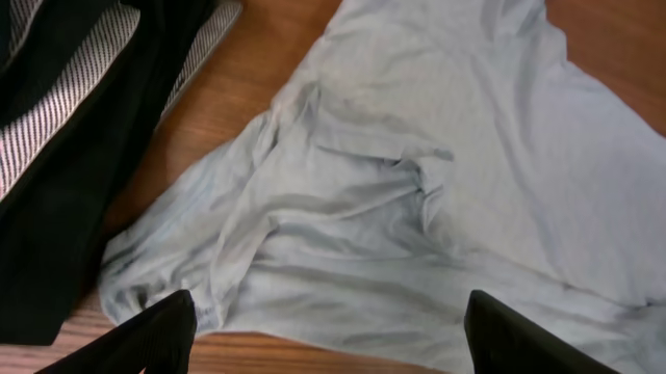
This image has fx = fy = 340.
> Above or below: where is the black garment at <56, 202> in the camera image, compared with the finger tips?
above
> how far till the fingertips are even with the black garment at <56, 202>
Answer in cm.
6.7
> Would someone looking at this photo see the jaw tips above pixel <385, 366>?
yes
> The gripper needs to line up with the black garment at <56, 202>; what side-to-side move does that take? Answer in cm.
13.0 left
